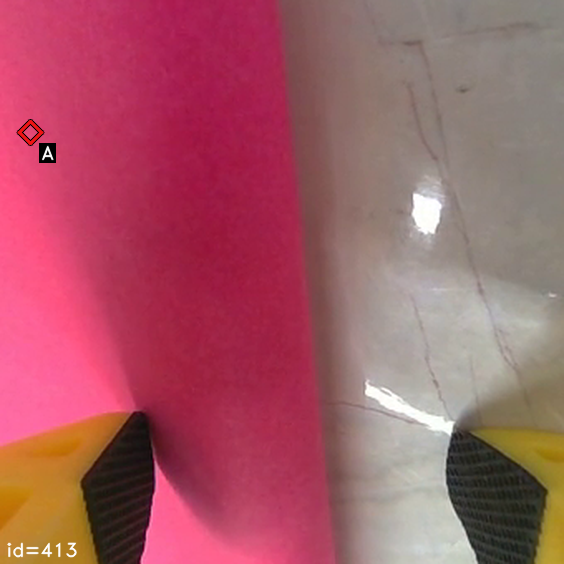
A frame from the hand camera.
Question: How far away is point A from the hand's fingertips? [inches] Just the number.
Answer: 2.3

